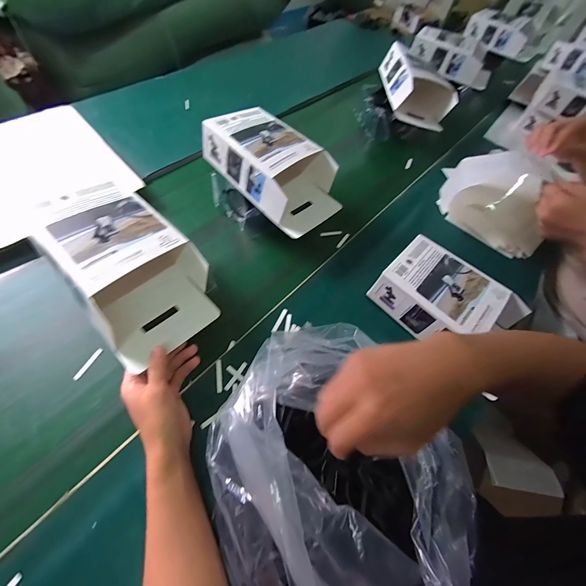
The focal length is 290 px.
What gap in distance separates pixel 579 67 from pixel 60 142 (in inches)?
57.99

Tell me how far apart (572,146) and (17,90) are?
1.708 meters

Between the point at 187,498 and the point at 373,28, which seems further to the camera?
the point at 373,28

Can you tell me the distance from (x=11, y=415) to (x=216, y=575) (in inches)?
12.94

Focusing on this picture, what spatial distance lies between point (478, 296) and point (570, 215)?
209 mm

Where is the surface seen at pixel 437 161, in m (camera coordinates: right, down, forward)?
(0.386, -0.353, 0.779)

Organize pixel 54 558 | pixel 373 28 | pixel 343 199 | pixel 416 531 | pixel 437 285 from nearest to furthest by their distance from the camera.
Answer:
1. pixel 416 531
2. pixel 54 558
3. pixel 437 285
4. pixel 343 199
5. pixel 373 28

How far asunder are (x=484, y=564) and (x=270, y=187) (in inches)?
26.72

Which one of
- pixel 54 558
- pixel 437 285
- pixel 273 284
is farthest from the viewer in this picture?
pixel 273 284

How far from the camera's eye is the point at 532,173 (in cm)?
58.4

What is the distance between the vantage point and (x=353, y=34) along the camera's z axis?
4.116ft

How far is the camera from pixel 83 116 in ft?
2.243

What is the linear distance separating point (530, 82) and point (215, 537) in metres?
1.500

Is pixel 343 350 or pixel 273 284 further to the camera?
pixel 273 284

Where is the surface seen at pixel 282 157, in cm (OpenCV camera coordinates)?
(-1.7, -22.8, 48.9)

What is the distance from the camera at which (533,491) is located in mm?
650

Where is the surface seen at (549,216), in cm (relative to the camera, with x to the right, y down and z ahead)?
(44.7, -13.3, 50.6)

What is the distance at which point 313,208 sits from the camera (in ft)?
1.800

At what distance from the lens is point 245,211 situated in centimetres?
55.0

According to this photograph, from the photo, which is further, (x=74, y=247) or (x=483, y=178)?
(x=483, y=178)

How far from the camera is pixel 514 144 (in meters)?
1.026

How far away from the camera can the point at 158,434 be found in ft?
1.055

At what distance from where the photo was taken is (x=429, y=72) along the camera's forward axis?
781 mm
